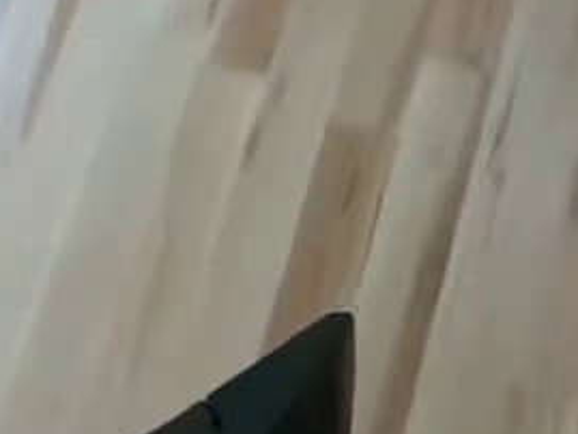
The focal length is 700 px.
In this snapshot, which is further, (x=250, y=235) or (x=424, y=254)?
(x=250, y=235)

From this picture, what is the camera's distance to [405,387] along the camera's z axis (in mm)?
363

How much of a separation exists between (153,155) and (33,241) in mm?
85

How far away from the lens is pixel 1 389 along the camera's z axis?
0.425 m

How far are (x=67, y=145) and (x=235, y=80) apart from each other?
10.8 centimetres

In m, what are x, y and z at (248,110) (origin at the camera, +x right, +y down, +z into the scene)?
(-0.022, -0.063, 0.425)

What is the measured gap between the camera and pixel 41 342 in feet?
1.395

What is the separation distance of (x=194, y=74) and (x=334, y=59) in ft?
0.280

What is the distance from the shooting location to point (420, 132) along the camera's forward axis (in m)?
0.393

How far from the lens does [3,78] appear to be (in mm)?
474

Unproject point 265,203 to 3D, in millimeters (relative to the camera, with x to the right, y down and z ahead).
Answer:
(-12, -8, 408)

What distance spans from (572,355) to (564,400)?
0.078ft

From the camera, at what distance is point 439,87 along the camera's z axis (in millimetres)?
396

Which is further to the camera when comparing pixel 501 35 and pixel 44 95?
pixel 44 95

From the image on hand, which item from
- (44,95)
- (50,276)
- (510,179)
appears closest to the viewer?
(510,179)

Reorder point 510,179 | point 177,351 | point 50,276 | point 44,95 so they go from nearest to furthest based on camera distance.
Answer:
1. point 510,179
2. point 177,351
3. point 50,276
4. point 44,95

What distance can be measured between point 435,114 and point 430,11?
6.6cm

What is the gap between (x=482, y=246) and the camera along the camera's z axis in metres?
0.369

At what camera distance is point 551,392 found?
1.120 ft

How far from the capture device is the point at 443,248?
37.4 cm

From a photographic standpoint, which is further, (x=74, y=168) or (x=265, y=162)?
(x=74, y=168)

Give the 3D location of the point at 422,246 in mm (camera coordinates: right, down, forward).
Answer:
(73, 16, 378)

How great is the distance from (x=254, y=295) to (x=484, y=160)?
0.149 metres
